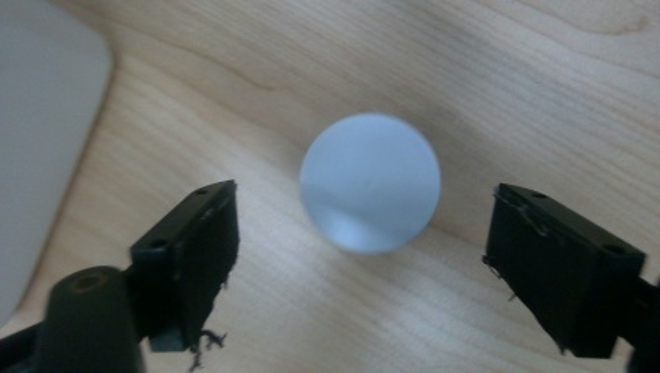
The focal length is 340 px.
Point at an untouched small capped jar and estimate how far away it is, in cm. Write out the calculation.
Location: (369, 182)
Opposite edges: (299, 183), (439, 183)
Size in pixels = 439 - 299 = 140 px
True size: about 4.0 cm
Depth = focal length * true size / size in pixels = 340 * 4.0 / 140 = 9.7 cm
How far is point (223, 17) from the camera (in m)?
0.146
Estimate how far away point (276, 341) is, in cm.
16.4
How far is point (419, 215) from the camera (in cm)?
9.7
